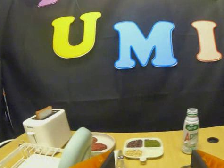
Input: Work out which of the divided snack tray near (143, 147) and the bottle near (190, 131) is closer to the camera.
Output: the bottle
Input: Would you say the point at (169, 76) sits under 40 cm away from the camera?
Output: no
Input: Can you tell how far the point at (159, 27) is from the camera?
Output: 32.5 in
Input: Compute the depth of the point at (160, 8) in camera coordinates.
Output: 32.1 in
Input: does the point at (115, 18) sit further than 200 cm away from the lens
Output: no
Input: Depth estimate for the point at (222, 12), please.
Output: 29.3 in
